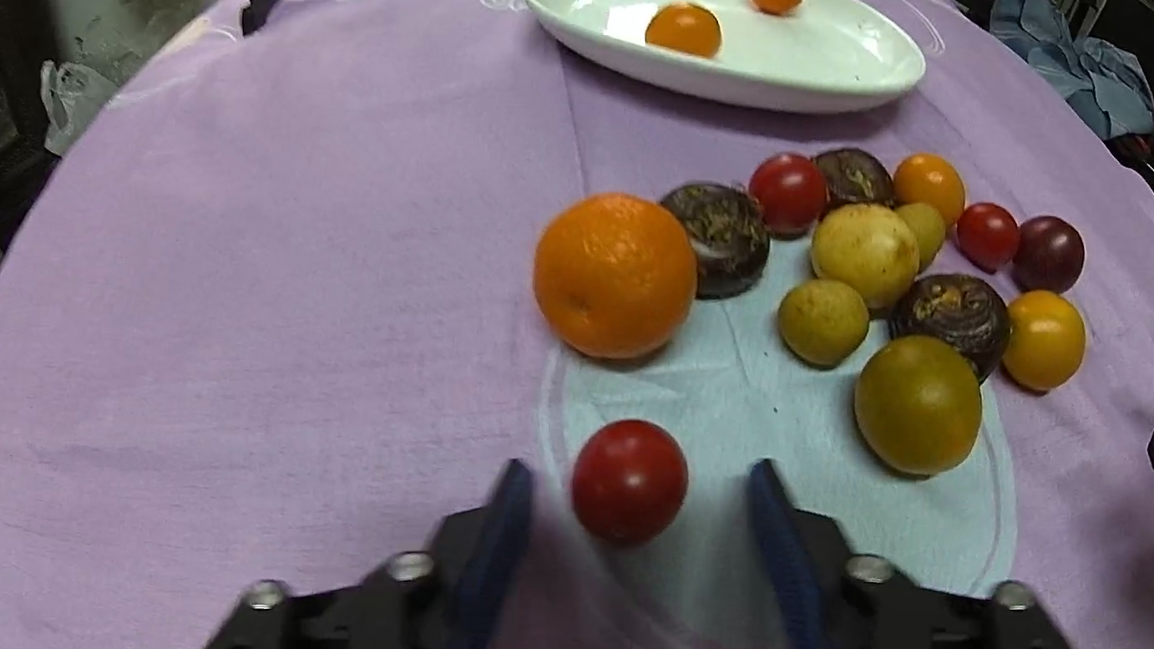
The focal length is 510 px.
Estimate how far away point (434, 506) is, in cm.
12.1
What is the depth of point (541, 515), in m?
0.123
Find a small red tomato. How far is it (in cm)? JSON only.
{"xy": [629, 480], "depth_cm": 10.7}
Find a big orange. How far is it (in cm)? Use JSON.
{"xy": [613, 275], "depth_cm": 12.5}
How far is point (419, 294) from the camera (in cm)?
15.7
